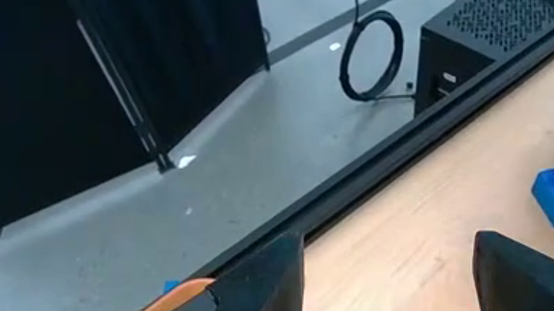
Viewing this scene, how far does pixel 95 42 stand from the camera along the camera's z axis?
3.770 feet

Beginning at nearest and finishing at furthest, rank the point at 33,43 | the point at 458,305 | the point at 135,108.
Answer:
the point at 458,305 → the point at 33,43 → the point at 135,108

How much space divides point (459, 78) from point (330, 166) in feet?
1.878

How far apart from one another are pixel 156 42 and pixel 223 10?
10.05 inches

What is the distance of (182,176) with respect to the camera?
1.434 m

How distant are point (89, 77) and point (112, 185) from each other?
37.5 centimetres

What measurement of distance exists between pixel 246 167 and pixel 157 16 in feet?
1.543

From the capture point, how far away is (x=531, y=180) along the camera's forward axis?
0.287 metres

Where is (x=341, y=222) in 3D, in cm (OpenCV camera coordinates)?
(4.1, 4.2, 29.0)

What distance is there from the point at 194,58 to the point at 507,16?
88.2 cm

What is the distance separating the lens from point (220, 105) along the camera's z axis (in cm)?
161.4

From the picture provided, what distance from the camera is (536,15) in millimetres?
820

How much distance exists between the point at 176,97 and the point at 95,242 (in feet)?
1.500

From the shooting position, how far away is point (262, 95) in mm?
1617

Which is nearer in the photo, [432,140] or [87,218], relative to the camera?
[432,140]

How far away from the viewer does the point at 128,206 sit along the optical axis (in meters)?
1.390

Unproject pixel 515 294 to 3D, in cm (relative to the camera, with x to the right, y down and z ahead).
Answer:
(4.2, 2.5, 7.7)

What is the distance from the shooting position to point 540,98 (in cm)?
33.3

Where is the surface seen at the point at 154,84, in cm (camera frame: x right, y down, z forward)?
(-32.4, -19.1, 133.1)

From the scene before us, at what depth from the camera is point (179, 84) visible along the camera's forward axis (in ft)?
4.596

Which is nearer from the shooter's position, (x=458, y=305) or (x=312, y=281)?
(x=458, y=305)

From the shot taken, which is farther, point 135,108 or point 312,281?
point 135,108

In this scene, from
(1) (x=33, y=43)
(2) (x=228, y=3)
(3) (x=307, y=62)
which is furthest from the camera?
(3) (x=307, y=62)
